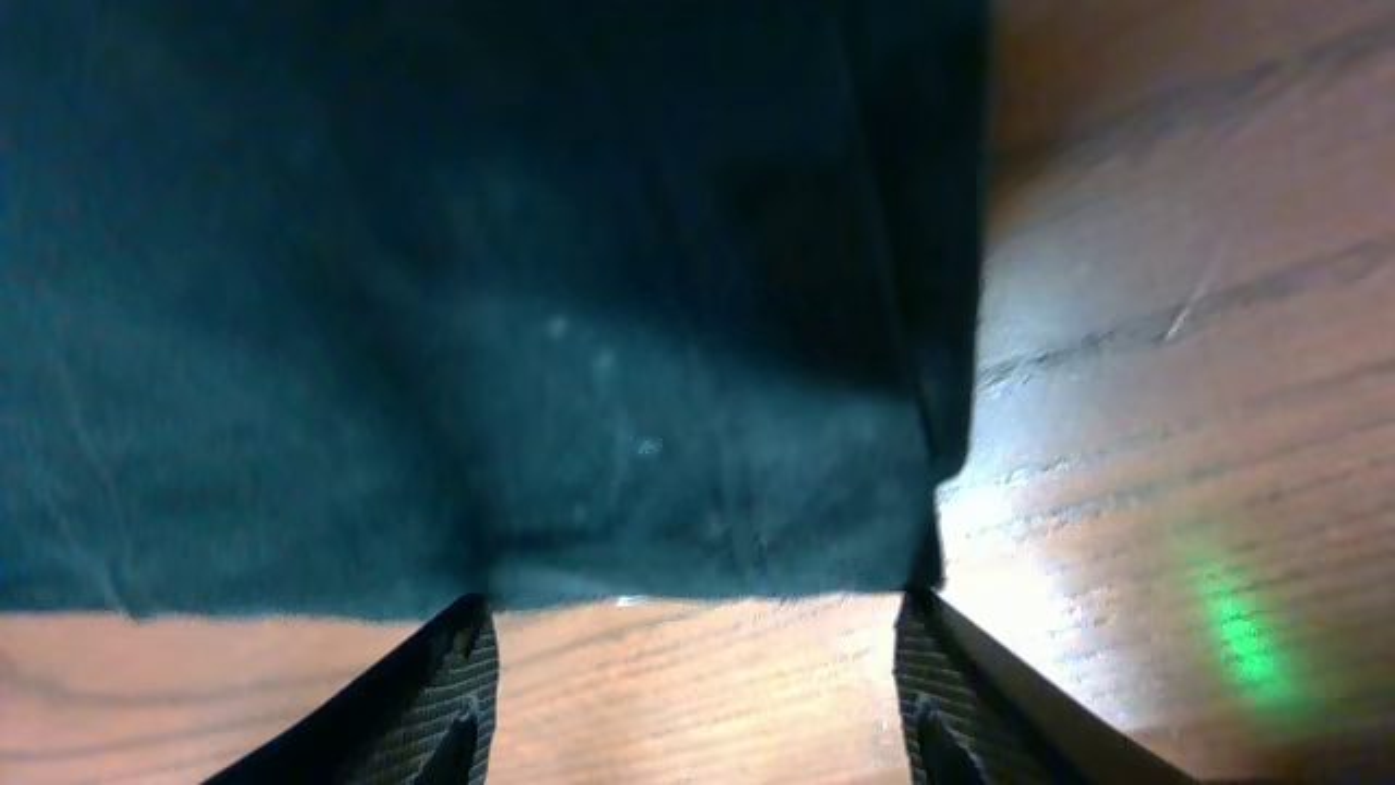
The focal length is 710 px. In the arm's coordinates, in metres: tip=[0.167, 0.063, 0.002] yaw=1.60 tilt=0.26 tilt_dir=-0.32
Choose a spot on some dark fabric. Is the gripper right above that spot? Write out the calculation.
Dark fabric: pixel (491, 275)
Spot straight below the gripper: (697, 579)
Gap right in the picture ≈ -0.025 m
Gap up in the picture ≈ 0.047 m
Picture right, in the arm's axes = (cos(yaw), sin(yaw)) = (cos(1.60), sin(1.60)) = (-0.029, 1.000)
Picture up, in the arm's axes = (-sin(yaw), cos(yaw)) = (-1.000, -0.029)
Move = gap right * picture right + gap up * picture up = -0.025 * (-0.029, 1.000) + 0.047 * (-1.000, -0.029) = (-0.046, -0.026) m
Goal = tip + move = (0.167, 0.063) + (-0.046, -0.026) = (0.121, 0.037) m
Distance to move = sqrt((-0.046)^2 + (-0.026)^2) = 0.053 m
Lined up (within 0.02 m)? 0.053 >= 0.02, so no
